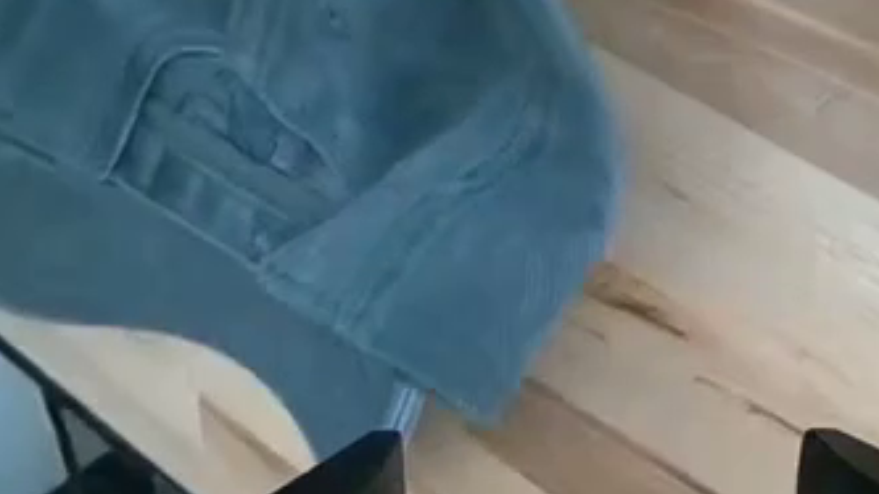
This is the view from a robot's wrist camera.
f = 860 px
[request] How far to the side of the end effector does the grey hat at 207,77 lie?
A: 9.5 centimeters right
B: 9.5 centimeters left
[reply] B: 9.5 centimeters left
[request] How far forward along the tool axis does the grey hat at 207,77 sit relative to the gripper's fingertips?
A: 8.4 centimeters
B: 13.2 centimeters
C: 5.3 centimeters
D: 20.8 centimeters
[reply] B: 13.2 centimeters
